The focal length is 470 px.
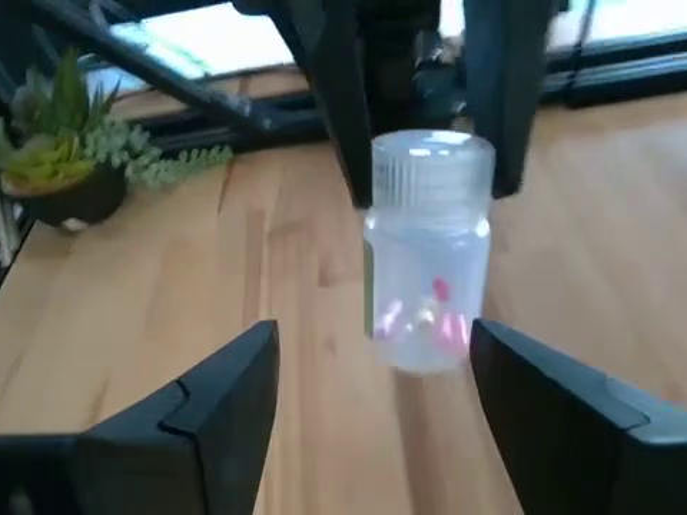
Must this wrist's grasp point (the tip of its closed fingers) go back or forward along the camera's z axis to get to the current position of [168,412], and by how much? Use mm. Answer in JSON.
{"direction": "back", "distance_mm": 46}

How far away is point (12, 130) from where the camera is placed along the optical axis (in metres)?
0.391

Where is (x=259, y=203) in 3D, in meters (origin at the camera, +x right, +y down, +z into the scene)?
(-0.074, -0.047, 0.409)

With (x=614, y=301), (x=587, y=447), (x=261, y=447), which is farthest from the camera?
(x=614, y=301)

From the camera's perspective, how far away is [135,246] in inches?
15.51

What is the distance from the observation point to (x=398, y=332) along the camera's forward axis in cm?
13.1

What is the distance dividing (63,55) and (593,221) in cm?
44.5

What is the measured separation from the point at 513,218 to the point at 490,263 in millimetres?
51

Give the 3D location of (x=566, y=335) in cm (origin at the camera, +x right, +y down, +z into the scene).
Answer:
(13.8, 4.9, 28.9)

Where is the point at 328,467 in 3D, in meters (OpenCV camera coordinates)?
(-0.008, 0.116, 0.256)

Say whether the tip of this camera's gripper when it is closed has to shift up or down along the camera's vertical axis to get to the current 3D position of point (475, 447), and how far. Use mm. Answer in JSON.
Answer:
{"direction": "down", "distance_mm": 85}

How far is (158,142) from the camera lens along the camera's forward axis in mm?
471

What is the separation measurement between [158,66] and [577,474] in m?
0.429

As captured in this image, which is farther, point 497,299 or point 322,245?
point 322,245

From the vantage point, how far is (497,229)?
1.156 ft

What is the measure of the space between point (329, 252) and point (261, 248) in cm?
5.7

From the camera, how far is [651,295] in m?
0.299

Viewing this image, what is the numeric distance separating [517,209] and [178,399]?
0.341 m

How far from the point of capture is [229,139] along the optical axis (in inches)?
17.75

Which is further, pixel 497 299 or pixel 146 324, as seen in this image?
pixel 146 324

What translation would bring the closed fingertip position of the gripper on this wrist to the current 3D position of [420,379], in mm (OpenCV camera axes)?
(37, 56, 173)

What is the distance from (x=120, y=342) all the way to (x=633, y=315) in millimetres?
345

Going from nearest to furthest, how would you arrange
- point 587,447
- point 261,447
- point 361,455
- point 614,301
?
point 587,447 < point 261,447 < point 361,455 < point 614,301

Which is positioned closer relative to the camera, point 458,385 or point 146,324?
point 458,385

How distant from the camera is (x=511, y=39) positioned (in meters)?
0.110

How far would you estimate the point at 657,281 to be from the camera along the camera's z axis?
30.5 centimetres

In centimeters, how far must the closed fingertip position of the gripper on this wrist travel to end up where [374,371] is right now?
18.8
